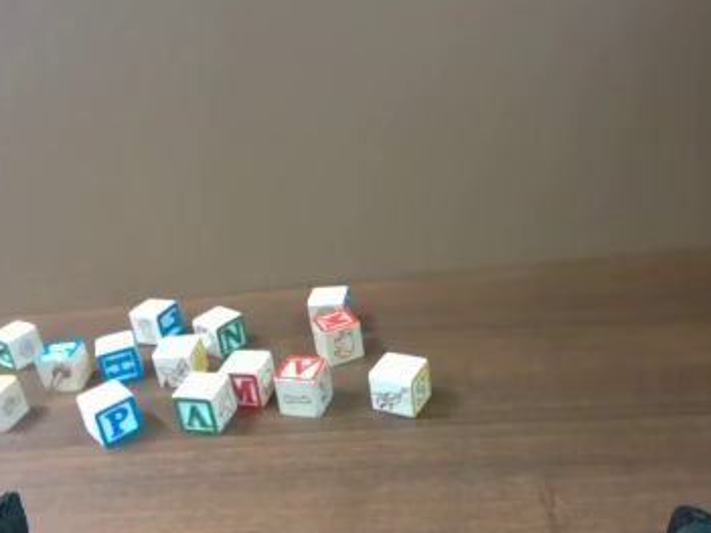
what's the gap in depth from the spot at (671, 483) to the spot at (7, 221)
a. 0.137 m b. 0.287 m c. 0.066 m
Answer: b.
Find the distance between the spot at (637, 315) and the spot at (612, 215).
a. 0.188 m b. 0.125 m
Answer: b.
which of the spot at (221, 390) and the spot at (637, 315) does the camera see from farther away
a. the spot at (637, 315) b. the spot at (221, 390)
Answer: a.
